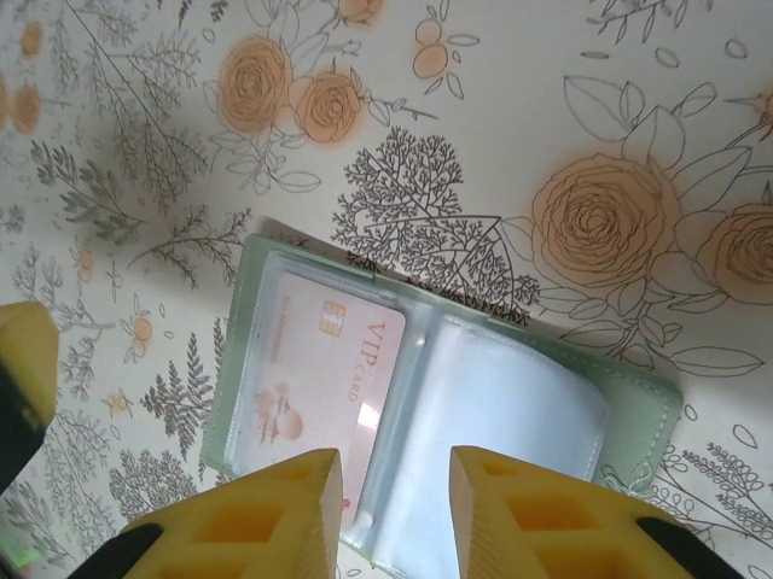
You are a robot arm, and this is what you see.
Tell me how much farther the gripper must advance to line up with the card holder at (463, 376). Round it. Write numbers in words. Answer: Six centimetres
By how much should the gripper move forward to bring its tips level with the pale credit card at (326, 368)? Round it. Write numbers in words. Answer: Eight centimetres
